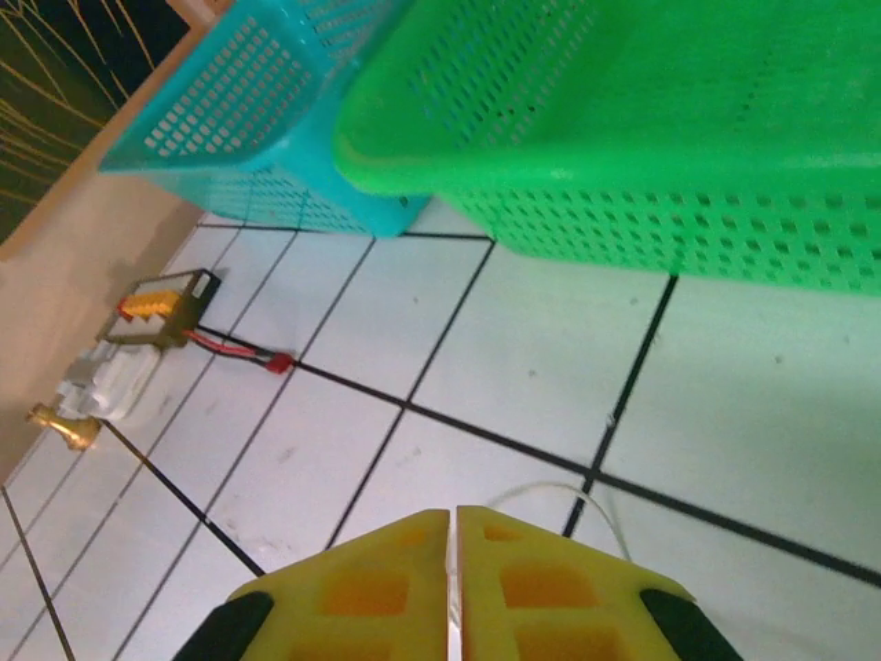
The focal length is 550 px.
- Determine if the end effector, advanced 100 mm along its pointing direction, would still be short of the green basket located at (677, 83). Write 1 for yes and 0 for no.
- 1
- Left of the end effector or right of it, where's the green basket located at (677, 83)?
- Right
